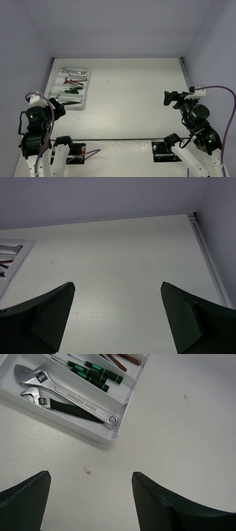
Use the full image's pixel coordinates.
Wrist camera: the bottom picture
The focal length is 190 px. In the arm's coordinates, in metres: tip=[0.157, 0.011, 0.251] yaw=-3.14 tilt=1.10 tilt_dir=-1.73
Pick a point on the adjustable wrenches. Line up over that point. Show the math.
Adjustable wrenches: pixel (65, 396)
Where the gripper would land: (58, 483)
Error right in the image ≈ 0.005 m
Error up in the image ≈ 0.185 m
Image right, in the arm's axes = (cos(yaw), sin(yaw)) = (cos(-3.14), sin(-3.14)) = (-1.000, -0.002)
Image up, in the arm's axes = (-sin(yaw), cos(yaw)) = (0.002, -1.000)
Move = error right · image right + error up · image up = 0.005 · (-1.000, -0.002) + 0.185 · (0.002, -1.000) = (-0.005, -0.185) m
Target = tip + move = (0.157, 0.011) + (-0.005, -0.185) = (0.152, -0.174) m
Length of the move = √((-0.005)² + (-0.185)²) = 0.185 m
Already lined up (within 0.02 m)? 0.185 ≥ 0.02, so no
